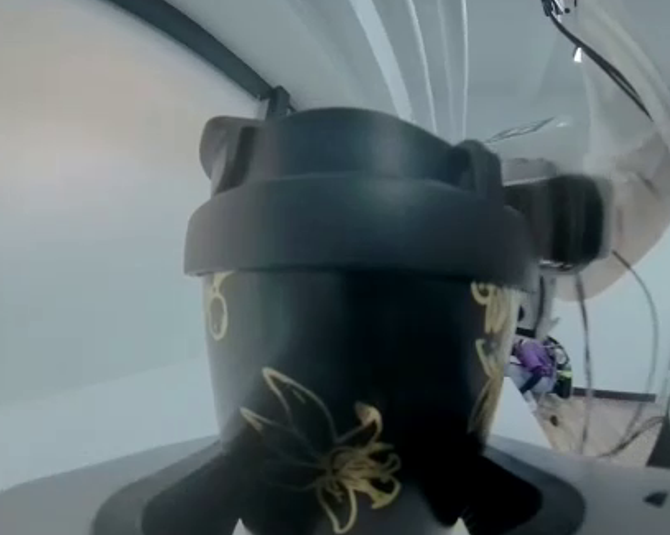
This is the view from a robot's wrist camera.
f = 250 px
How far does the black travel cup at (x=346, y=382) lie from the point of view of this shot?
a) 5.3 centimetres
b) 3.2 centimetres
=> a) 5.3 centimetres
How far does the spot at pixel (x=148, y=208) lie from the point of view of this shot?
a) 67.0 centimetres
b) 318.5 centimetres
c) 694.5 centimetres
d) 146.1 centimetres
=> a) 67.0 centimetres
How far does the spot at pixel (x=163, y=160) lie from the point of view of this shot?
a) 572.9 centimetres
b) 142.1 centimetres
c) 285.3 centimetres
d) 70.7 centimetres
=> d) 70.7 centimetres
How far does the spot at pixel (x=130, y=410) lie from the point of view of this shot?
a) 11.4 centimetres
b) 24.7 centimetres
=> b) 24.7 centimetres
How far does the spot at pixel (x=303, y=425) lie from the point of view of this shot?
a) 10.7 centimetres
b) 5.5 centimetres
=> b) 5.5 centimetres
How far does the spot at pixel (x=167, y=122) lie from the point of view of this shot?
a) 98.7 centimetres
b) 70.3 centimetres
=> b) 70.3 centimetres
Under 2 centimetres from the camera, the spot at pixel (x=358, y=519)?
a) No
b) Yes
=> a) No
